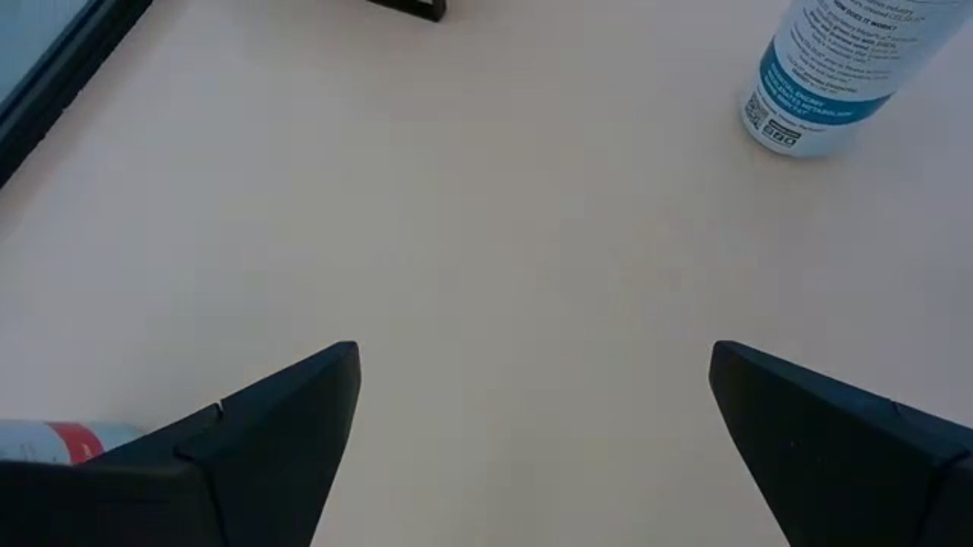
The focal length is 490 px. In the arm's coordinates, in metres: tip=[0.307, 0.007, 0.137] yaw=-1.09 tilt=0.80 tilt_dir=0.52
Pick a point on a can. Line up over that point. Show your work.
Can: pixel (849, 46)
Going straight down, the gripper lands at: (527, 436)
Gap right in the picture ≈ 0.122 m
Gap up in the picture ≈ 0.125 m
Picture right, in the arm's axes = (cos(yaw), sin(yaw)) = (cos(-1.09), sin(-1.09)) = (0.462, -0.887)
Picture up, in the arm's axes = (-sin(yaw), cos(yaw)) = (0.887, 0.462)
Move = gap right · picture right + gap up · picture up = 0.122 · (0.462, -0.887) + 0.125 · (0.887, 0.462) = (0.167, -0.050) m
Goal = tip + move = (0.307, 0.007) + (0.167, -0.050) = (0.474, -0.043) m
Distance to move = √(0.167² + (-0.050)²) = 0.174 m
Lined up before moving (within 0.02 m)? 0.174 ≥ 0.02, so no
